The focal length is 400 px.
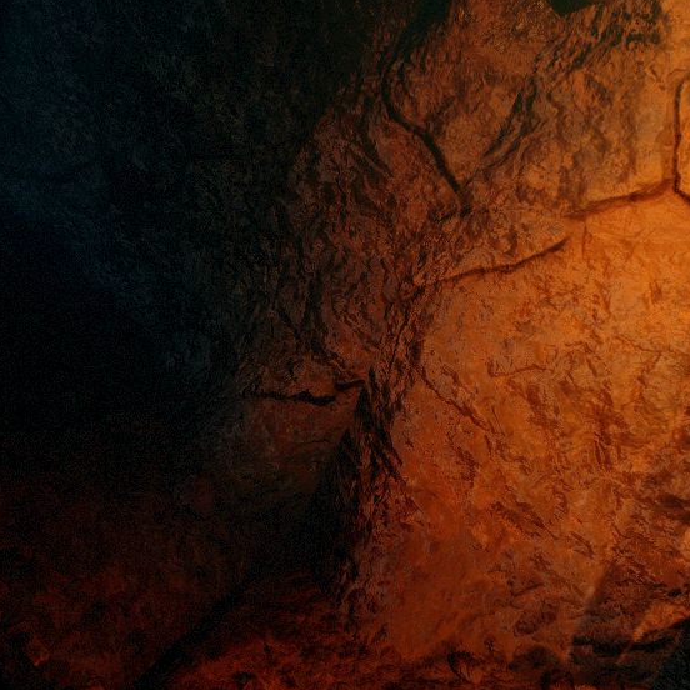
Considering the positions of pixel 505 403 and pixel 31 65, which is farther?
pixel 31 65

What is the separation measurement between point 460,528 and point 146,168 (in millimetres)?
4571

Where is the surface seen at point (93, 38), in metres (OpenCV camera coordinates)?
(-2.85, -3.47, 4.68)

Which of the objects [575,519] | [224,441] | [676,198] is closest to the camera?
[676,198]

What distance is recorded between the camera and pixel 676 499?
105 inches

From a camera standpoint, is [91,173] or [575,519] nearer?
[575,519]

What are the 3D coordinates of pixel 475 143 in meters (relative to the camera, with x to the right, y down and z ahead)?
(1.00, -1.54, 3.06)

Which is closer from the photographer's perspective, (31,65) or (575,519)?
(575,519)

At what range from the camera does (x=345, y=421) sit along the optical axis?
337 centimetres

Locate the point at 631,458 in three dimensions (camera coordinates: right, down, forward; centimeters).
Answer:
(200, 79, 272)

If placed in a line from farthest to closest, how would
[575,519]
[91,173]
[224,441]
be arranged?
[91,173], [224,441], [575,519]

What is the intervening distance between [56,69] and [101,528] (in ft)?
18.3

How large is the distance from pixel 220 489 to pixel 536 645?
2.63 m

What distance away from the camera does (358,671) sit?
2313mm

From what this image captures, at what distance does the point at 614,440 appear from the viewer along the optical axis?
2.73m

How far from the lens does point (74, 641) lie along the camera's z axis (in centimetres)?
197

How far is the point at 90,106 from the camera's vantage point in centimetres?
491

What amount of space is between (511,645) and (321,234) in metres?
3.51

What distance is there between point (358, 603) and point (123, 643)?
4.53ft

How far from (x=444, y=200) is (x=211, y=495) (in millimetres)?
2843

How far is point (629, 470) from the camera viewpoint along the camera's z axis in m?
2.73

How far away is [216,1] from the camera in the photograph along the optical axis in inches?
144

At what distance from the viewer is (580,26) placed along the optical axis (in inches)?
104
